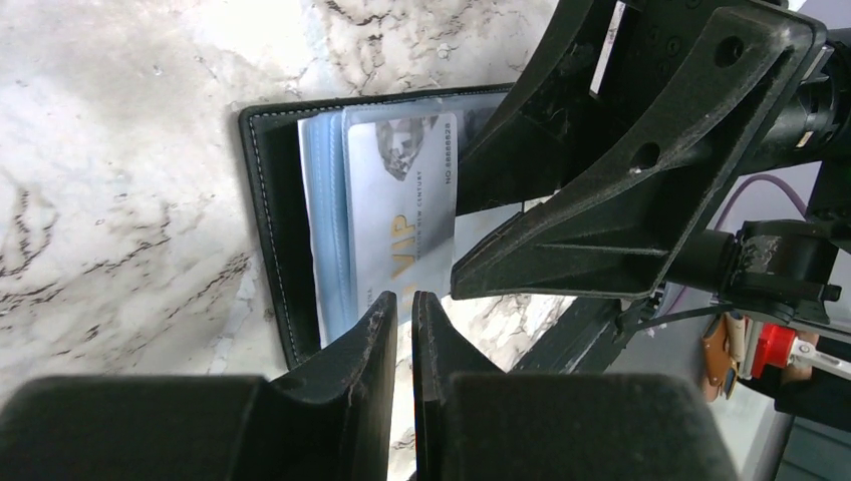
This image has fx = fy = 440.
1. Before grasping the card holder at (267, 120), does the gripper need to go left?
Yes
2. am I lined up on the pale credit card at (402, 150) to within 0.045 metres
Yes
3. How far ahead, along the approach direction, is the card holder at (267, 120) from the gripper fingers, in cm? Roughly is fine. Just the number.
4
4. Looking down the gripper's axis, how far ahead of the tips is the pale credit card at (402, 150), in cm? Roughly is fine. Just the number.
5
